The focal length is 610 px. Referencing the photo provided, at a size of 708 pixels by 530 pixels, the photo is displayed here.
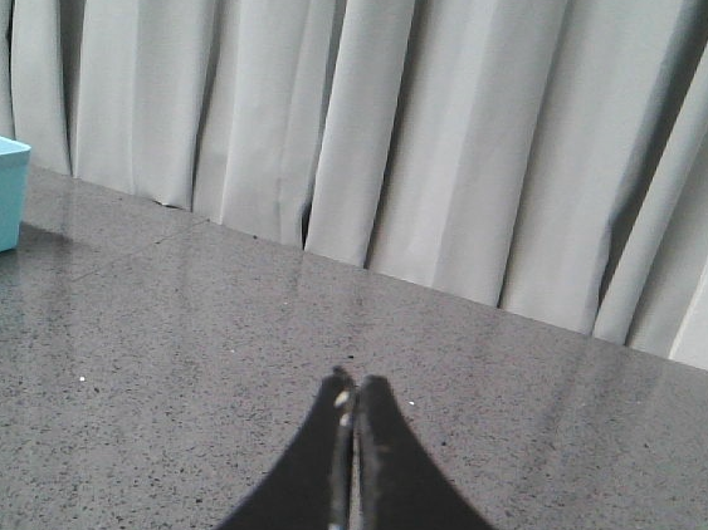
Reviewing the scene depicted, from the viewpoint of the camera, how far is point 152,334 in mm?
520

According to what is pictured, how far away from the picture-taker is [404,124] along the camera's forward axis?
0.700 metres

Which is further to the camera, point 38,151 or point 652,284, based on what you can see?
point 38,151

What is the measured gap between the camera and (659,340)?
684 millimetres

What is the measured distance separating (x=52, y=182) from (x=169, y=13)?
27.2 cm

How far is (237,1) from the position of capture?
0.716 meters

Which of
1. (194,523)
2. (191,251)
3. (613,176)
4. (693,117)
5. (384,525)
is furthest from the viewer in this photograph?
(191,251)

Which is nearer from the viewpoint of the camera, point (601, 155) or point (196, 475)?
point (196, 475)

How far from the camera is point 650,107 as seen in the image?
0.608 metres

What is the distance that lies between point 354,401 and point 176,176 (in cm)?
74.6

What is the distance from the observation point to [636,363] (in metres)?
0.649

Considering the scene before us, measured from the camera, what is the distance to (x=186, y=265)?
658 mm

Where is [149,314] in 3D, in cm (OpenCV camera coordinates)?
(-18.2, 4.4, 55.0)

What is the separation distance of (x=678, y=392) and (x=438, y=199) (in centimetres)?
31.2

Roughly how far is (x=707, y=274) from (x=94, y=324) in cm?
59.8

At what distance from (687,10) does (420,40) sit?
10.09 inches

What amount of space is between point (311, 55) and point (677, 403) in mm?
513

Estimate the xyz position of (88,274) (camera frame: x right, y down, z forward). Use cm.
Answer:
(-25.5, 0.9, 59.8)

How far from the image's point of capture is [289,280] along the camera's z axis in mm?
671

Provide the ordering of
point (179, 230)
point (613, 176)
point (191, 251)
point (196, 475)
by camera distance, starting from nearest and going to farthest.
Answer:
1. point (196, 475)
2. point (613, 176)
3. point (191, 251)
4. point (179, 230)

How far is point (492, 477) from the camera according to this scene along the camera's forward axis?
43.5 cm

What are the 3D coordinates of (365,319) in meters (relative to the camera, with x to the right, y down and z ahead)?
(0.011, 0.055, 0.622)
